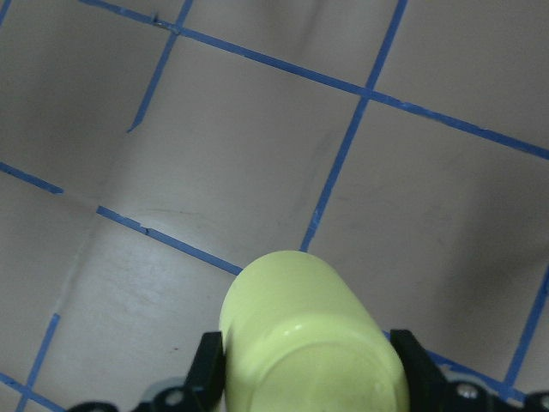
Tell me if pixel (159, 144) is nearer to the camera than 80 centimetres. Write 1 for yes and 0 for no.
1

From the camera, how far is pixel (116, 45)? (Unit: centimeters) Just the number.
49.4

depth from camera for pixel (231, 371)
(Unit: centimeters) Just the number.
13.0

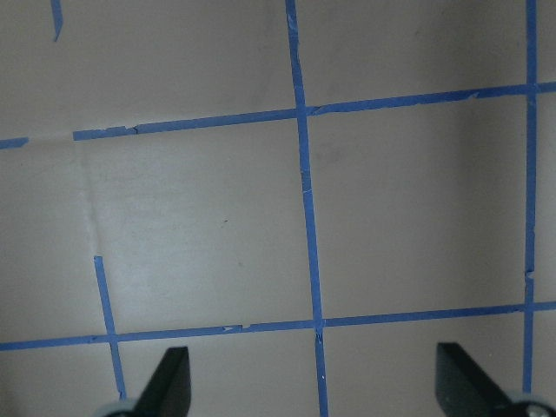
Tell me if pixel (279, 77) is nearer to the camera than 100 centimetres. Write 1 for yes and 0 for no.
1

From the camera, how far is pixel (101, 195)? (Unit: centimeters) Just the number.
45.2

depth from camera for pixel (416, 16)
(Unit: centimeters) Just the number.
40.6

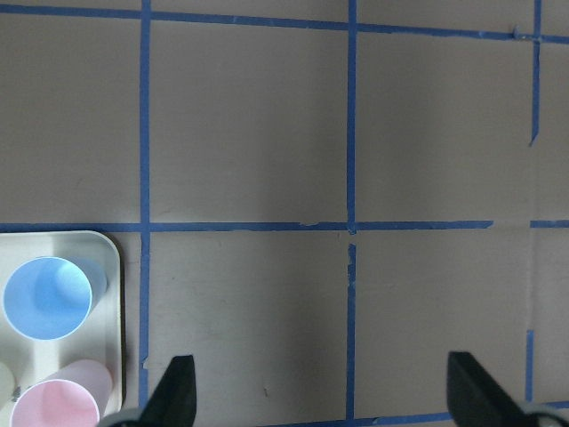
Tell me if pixel (298, 319) is nearer to the camera than 36 centimetres. Write 1 for yes and 0 for no.
0

From the camera, how far is pixel (408, 300)? (Unit: centimeters) Just the number.
50.8

depth from camera for pixel (121, 69)
(Unit: centimeters) Just the number.
45.8

